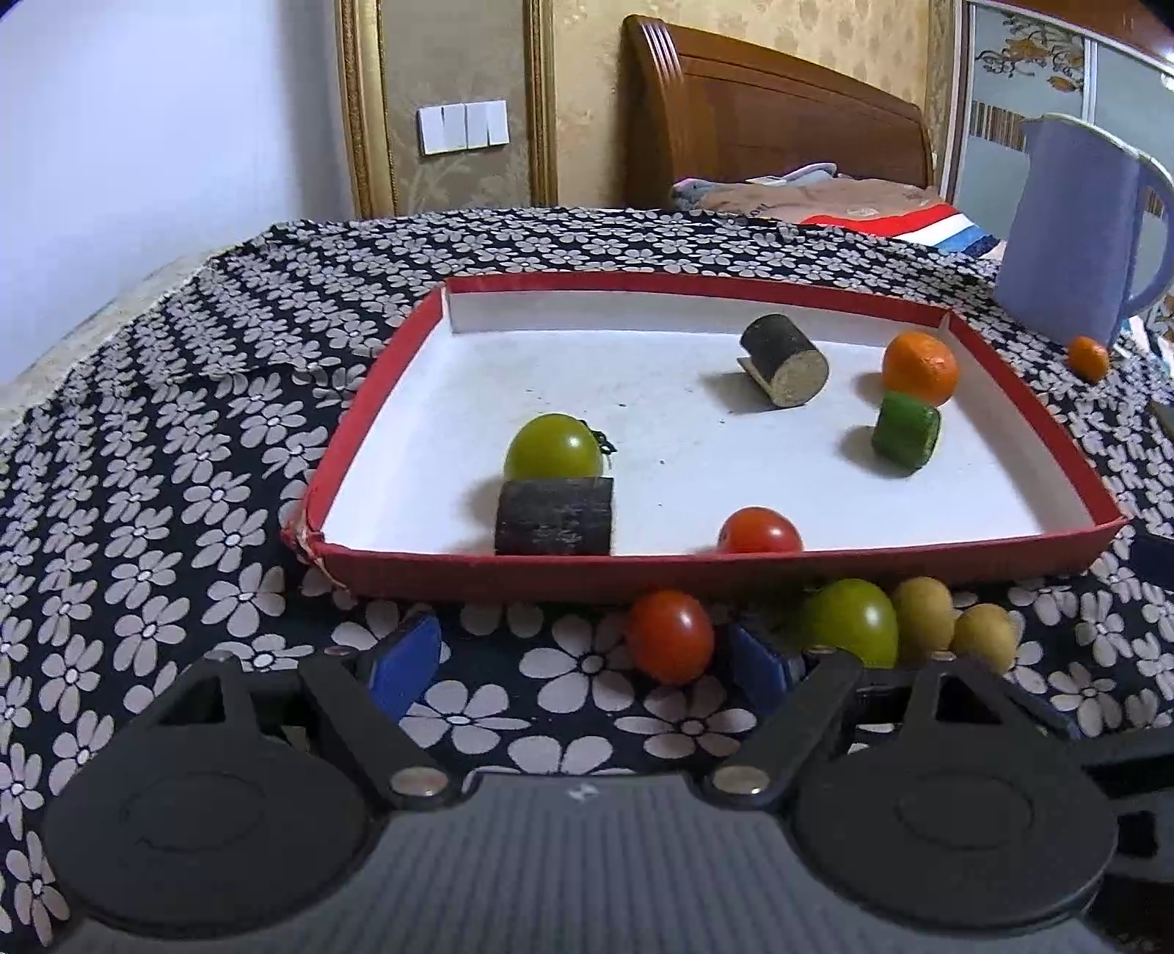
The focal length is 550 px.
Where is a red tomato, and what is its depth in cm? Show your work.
Pixel: (670, 630)
Opposite edges: (629, 651), (711, 624)
Size in the image = sqrt((711 - 629)**2 + (651 - 624)**2) = 86 px
Real size ~ 2.4 cm
Distance = focal length * real size / size in the image = 550 * 2.4 / 86 = 15.3 cm
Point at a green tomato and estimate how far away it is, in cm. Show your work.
Pixel: (556, 445)
Opposite edges: (509, 447), (599, 444)
Size in the image = sqrt((599 - 509)**2 + (447 - 444)**2) = 90 px
Real size ~ 3.1 cm
Distance = focal length * real size / size in the image = 550 * 3.1 / 90 = 18.9 cm
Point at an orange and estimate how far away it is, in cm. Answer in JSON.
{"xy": [919, 365], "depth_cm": 23.5}
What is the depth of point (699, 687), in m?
0.151
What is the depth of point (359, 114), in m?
0.690
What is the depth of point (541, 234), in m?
0.476
